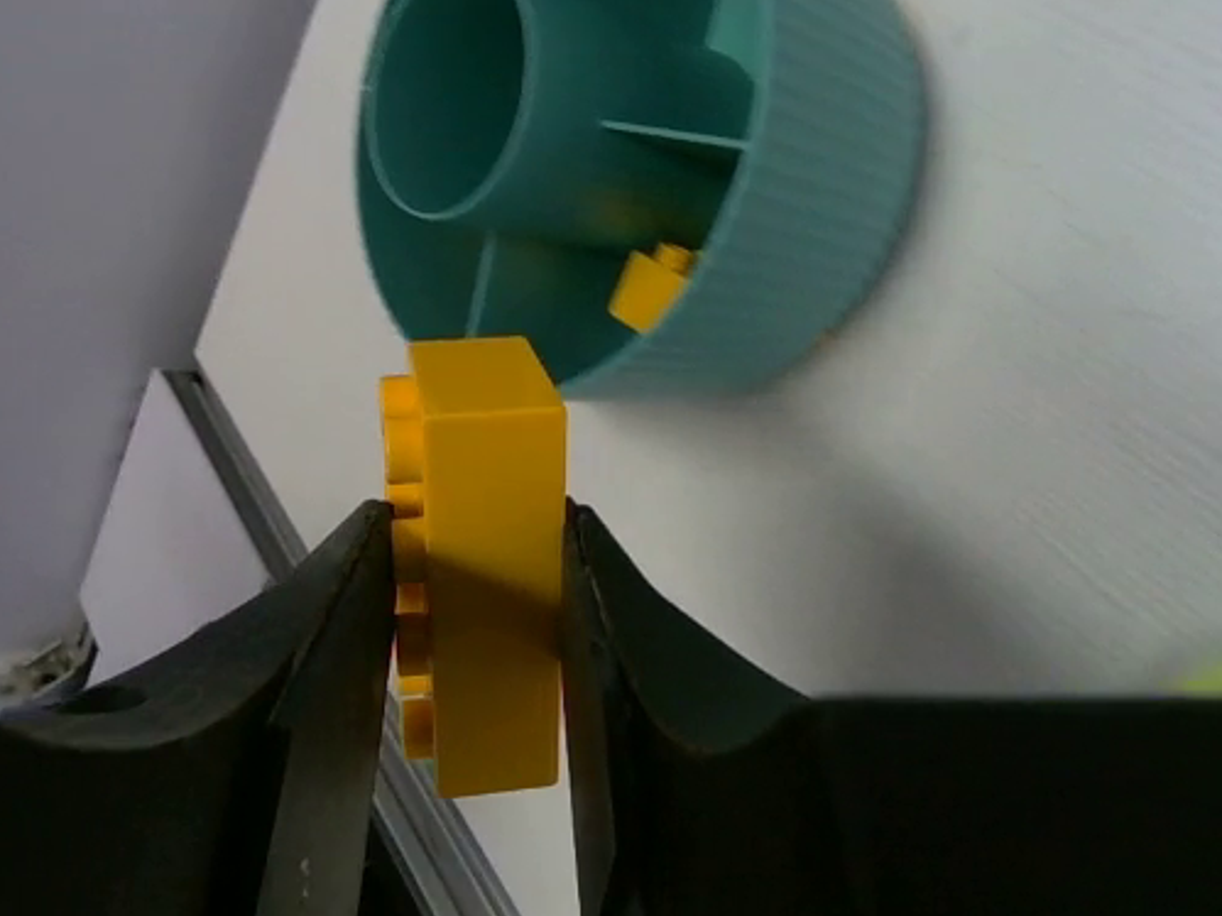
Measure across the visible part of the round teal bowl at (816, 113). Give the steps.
True size ≈ 14.4 cm
Edges: (381, 18), (912, 214)
Size in pixels = √((912 - 381)² + (214 - 18)²) = 566 px
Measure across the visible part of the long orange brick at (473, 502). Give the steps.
True size ≈ 7.0 cm
Edges: (473, 339), (473, 794)
Size in pixels = 794 - 339 = 455 px
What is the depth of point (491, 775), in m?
0.147
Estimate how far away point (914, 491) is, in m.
0.267
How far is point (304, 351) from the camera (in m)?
0.506
